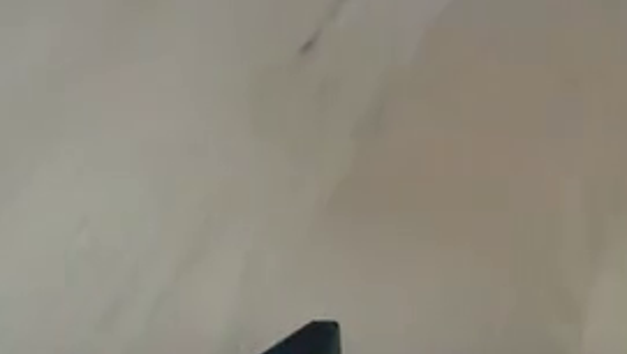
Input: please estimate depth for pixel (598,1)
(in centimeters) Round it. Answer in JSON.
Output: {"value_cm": 16}
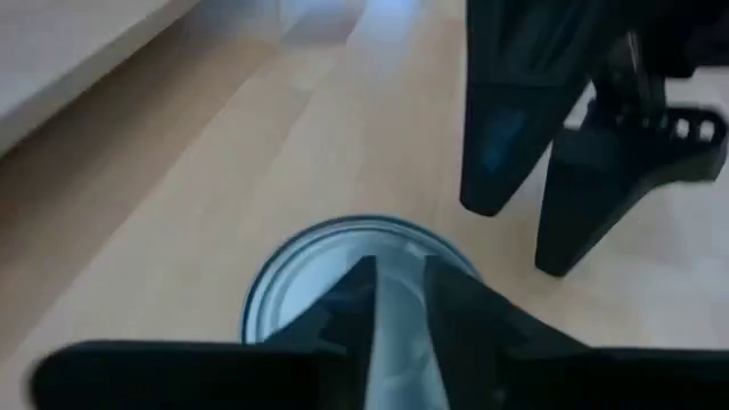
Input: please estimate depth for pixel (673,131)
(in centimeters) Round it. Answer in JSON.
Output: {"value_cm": 15}
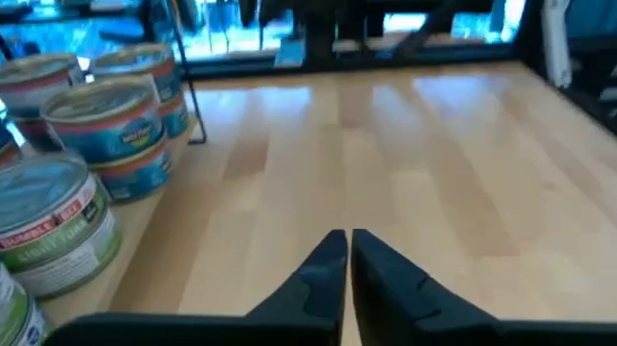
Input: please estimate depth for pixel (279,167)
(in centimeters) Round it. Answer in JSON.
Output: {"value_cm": 42}
